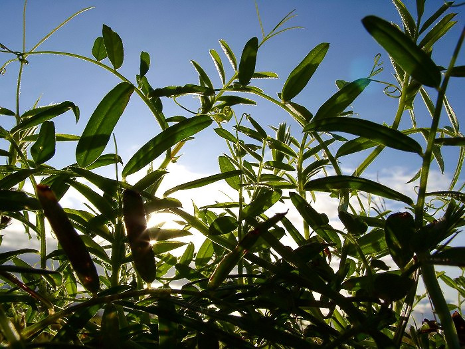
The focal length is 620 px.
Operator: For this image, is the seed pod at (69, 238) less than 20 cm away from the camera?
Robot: Yes.
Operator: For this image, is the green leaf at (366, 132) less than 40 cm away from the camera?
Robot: Yes.
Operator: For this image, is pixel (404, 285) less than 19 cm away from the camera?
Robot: Yes.
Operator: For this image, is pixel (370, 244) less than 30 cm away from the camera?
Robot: Yes.
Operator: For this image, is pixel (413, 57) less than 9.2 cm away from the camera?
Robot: No.
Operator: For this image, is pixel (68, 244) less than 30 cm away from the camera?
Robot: Yes.
